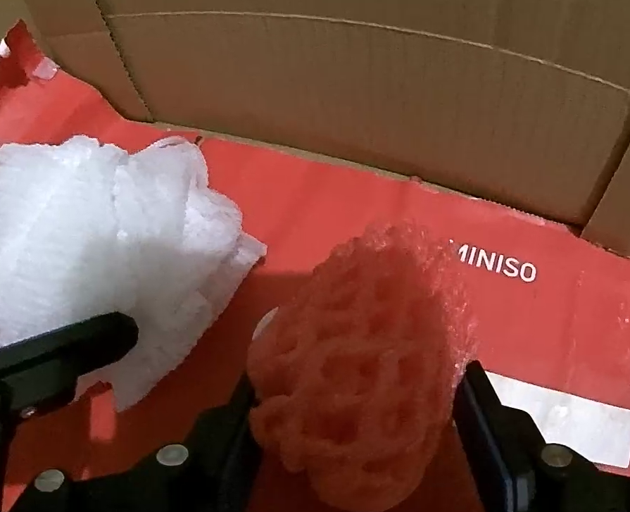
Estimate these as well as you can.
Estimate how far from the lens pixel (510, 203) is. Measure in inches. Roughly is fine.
Approx. 6 in.
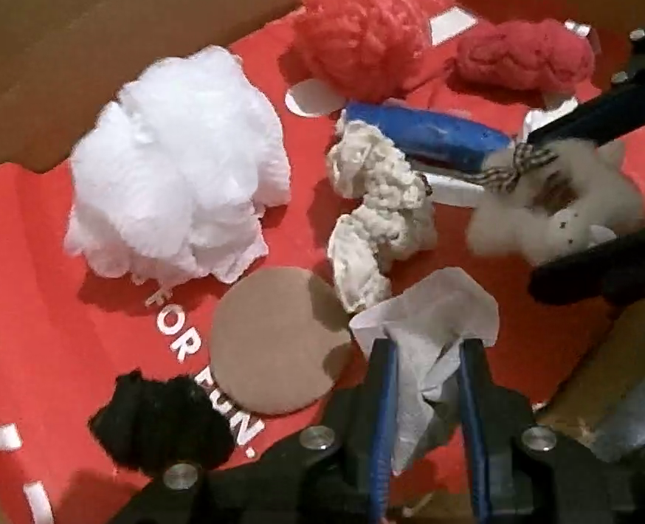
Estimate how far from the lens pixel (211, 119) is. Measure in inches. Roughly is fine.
Approx. 6 in.
